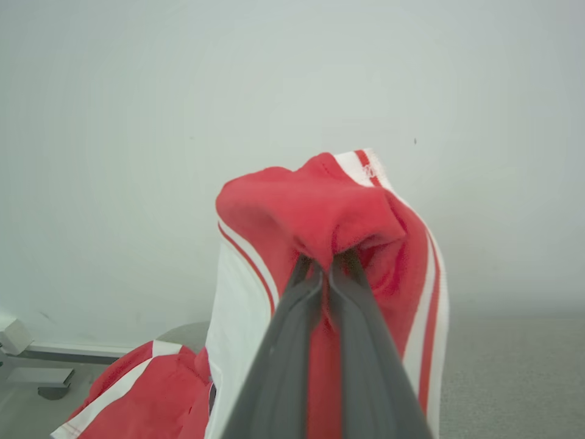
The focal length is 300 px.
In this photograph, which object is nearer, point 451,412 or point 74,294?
point 451,412

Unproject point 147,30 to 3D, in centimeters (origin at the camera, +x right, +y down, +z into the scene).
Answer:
(-21.9, -28.6, 46.7)

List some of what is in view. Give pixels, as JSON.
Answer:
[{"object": "red cloth", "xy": [322, 213]}]

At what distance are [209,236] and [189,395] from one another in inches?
12.82

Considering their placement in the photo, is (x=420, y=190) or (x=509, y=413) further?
(x=420, y=190)

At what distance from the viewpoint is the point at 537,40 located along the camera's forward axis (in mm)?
377

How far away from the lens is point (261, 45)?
0.45 m

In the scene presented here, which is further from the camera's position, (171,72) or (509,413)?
(171,72)

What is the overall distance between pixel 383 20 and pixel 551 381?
1.732 feet

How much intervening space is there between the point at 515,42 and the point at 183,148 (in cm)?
54.3

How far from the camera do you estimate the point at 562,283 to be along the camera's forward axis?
0.53 m

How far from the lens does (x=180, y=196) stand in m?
0.58

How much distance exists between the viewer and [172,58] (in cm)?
47.9

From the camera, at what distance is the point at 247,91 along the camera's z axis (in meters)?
0.48

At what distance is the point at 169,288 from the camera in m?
0.70

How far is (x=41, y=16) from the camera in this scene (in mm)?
484

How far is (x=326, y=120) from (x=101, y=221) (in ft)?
1.66

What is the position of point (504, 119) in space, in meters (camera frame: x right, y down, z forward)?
(0.330, -0.158, 0.427)
